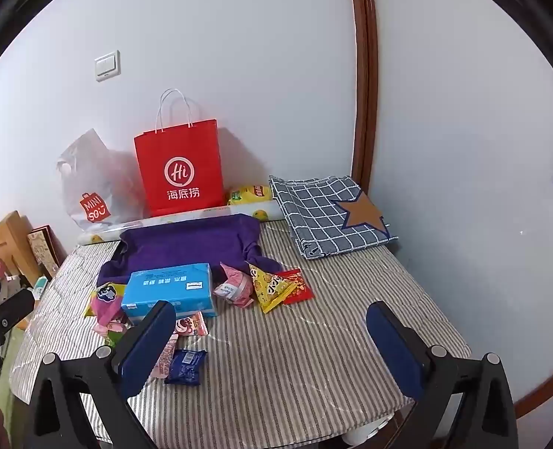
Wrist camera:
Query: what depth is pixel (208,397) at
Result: 22.7 cm
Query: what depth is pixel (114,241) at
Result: 55.0 cm
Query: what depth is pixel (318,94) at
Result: 63.0 cm
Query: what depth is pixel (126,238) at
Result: 50.9 cm
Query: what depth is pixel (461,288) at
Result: 38.1 cm
